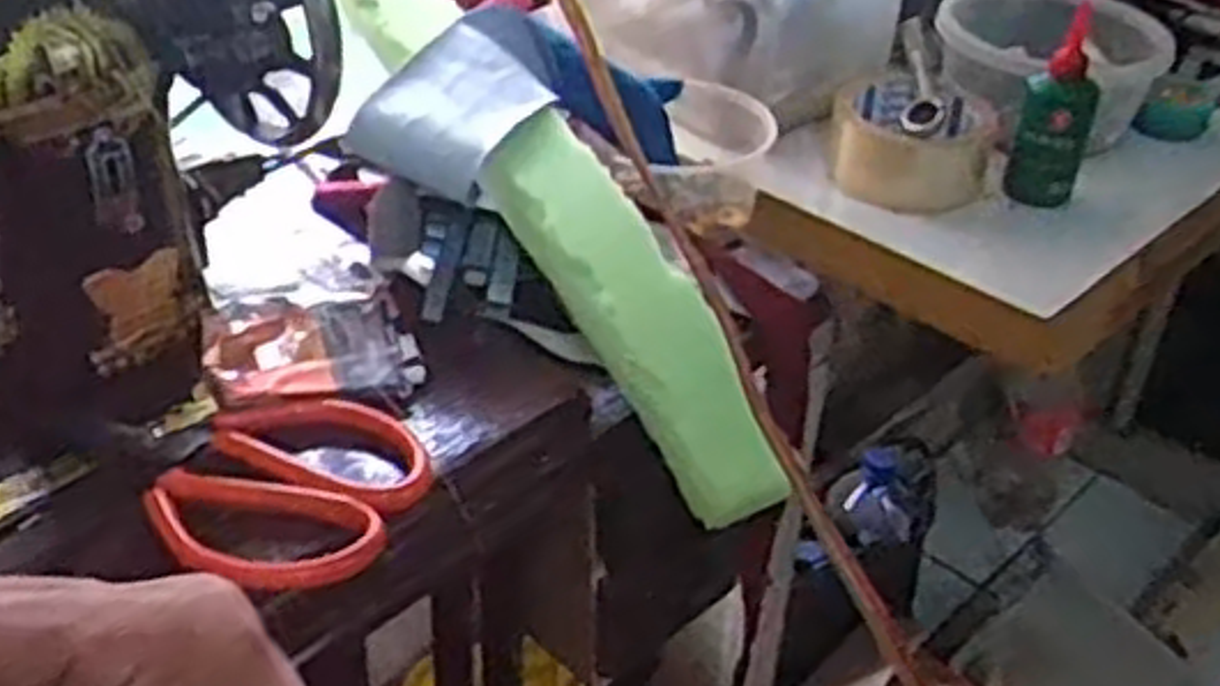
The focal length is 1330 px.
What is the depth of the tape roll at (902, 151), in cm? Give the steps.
Edge pixels: (829, 140), (995, 140)
Real span ≈ 10.6 cm
Span in pixels = 995 - 829 = 166 px
Distance from the camera = focal length × real span / span in pixels = 1330 × 10.6 / 166 = 84.9 cm
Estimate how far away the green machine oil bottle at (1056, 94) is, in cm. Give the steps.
Edge pixels: (1087, 3), (1033, 208)
Real span ≈ 13.0 cm
Span in pixels = √((1087 - 1033)² + (208 - 3)²) = 212 px
Distance from the camera = focal length × real span / span in pixels = 1330 × 13.0 / 212 = 81.6 cm
